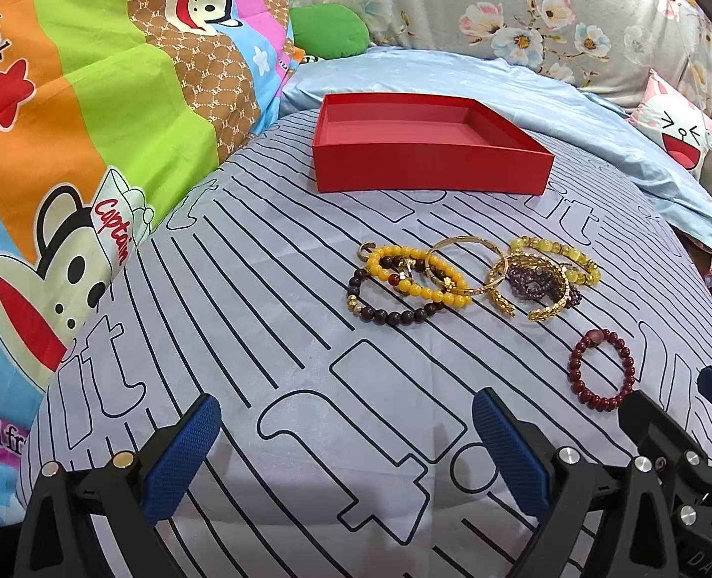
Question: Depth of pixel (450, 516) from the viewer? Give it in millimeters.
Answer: approximately 107 mm

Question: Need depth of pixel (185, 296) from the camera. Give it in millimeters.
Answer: approximately 202 mm

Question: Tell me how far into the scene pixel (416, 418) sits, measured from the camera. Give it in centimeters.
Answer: approximately 14.3 cm

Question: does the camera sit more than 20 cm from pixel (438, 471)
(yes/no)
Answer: no

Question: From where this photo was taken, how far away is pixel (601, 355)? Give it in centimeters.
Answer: approximately 15.9 cm

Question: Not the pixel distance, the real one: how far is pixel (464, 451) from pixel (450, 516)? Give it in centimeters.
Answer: approximately 3.3 cm

